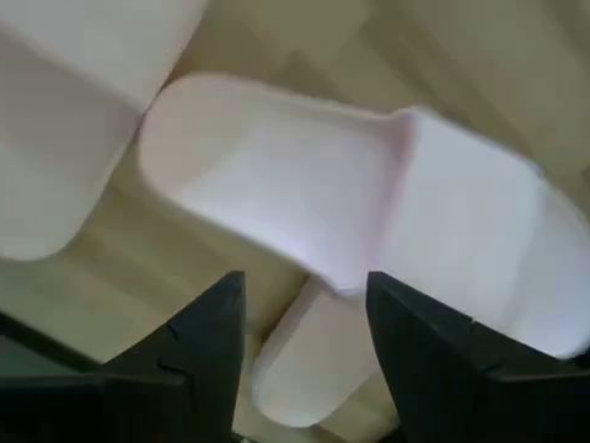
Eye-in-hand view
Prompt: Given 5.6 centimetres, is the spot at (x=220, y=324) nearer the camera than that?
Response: No.

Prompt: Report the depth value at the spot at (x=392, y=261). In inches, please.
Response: About 9.1 inches.

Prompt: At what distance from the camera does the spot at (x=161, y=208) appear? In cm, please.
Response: It's about 26.1 centimetres away.

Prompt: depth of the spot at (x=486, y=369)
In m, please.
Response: It's about 0.062 metres away.

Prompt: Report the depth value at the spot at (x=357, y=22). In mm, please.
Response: The camera is 228 millimetres from the spot at (x=357, y=22).

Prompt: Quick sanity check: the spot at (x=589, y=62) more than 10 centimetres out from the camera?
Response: Yes.

